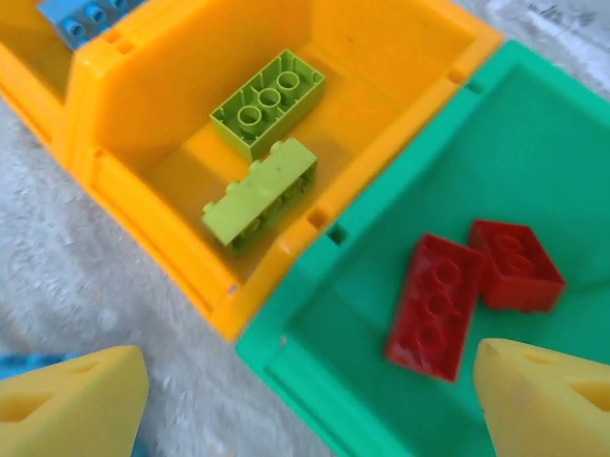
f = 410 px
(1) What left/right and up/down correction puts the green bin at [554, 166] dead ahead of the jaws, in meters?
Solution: 0.121 metres to the right / 0.007 metres up
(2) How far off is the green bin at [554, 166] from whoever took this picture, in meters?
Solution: 0.197 metres
